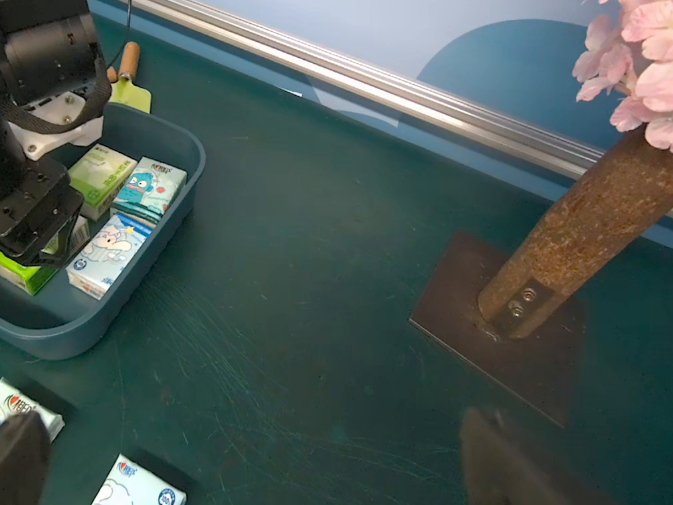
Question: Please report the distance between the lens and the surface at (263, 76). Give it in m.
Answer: 0.651 metres

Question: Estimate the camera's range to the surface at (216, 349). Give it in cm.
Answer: 39.6 centimetres

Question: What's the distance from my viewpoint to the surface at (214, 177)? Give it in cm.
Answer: 51.3 centimetres

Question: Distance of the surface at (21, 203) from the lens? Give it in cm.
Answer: 27.7 centimetres

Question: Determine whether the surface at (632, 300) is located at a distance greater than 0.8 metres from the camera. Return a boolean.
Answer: false

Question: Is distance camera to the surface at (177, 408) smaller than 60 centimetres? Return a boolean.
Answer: true

